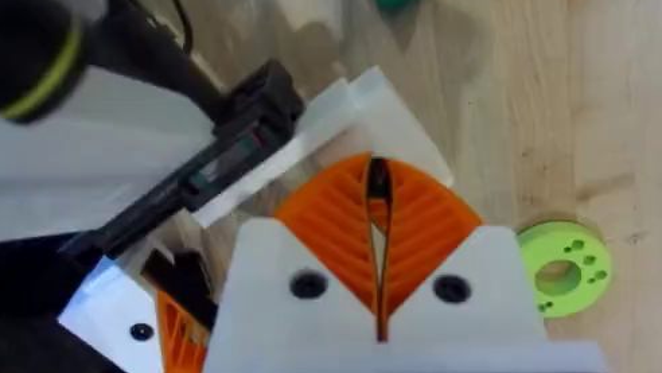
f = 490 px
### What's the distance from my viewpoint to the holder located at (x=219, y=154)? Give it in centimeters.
17.2

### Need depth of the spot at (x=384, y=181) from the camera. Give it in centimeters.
18.9

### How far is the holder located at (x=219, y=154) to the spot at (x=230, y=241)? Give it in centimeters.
27.4

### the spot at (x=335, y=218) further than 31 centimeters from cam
no

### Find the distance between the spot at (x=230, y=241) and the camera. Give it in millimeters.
435

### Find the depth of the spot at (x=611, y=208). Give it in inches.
15.4

